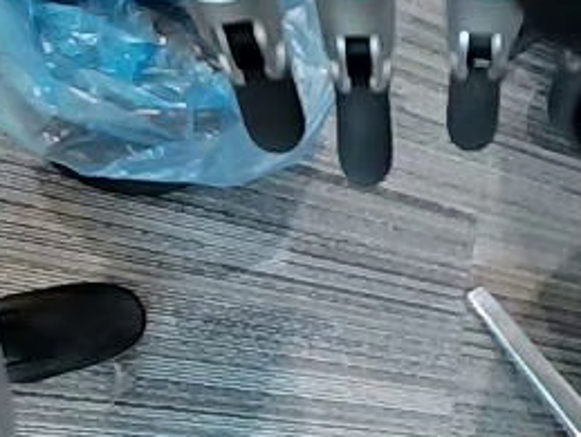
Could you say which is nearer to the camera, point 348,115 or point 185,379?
point 348,115

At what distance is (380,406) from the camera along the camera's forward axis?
24.24 inches

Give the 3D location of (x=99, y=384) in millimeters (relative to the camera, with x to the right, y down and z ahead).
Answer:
(-145, 131, 566)

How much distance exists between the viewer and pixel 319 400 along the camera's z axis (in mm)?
604

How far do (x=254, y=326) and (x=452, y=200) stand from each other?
23.4 cm

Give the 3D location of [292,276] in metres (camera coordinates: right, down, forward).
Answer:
(0.003, 0.051, 0.618)

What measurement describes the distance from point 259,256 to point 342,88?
0.458m

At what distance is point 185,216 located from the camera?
606 millimetres

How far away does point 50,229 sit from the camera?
579 millimetres

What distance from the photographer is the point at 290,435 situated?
1.942ft

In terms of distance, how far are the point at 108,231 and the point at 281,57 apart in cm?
45.4

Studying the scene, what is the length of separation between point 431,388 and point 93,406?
0.293 metres

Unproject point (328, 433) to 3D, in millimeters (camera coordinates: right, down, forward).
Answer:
(34, 192, 601)

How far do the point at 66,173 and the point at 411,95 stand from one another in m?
0.320

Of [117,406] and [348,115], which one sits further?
[117,406]

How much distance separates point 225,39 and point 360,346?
0.504 metres

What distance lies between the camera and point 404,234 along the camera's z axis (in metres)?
0.654

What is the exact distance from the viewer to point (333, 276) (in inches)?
24.68

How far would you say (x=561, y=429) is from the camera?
2.155ft

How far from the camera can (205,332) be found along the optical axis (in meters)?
0.591
